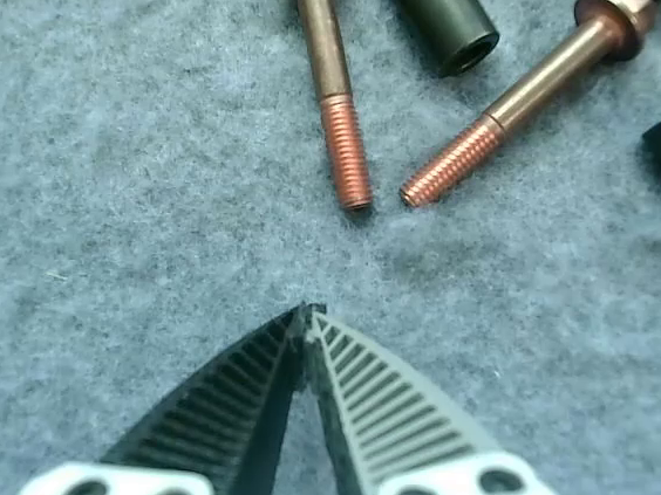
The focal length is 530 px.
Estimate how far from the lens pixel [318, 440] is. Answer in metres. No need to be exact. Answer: 0.14 m
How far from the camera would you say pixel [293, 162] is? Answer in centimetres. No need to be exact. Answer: 15 cm
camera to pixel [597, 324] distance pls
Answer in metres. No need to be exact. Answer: 0.13 m
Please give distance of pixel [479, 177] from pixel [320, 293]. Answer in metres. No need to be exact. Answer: 0.05 m
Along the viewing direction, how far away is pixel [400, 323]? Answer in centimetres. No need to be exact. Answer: 14 cm
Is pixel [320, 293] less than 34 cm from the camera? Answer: yes
